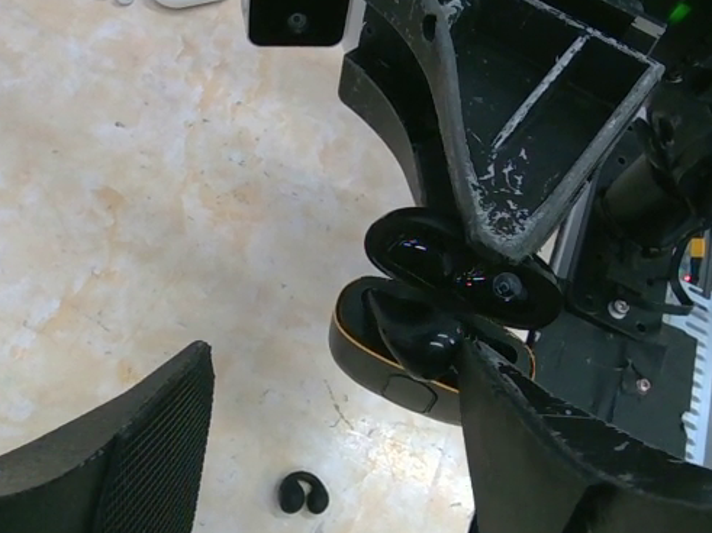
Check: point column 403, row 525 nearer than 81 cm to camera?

Yes.

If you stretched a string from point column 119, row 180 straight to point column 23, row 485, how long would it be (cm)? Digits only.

35.2

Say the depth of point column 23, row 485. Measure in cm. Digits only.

6.4

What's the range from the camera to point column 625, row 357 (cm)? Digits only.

42.2

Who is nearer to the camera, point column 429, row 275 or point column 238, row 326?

point column 429, row 275

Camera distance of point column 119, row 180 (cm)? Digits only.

38.9

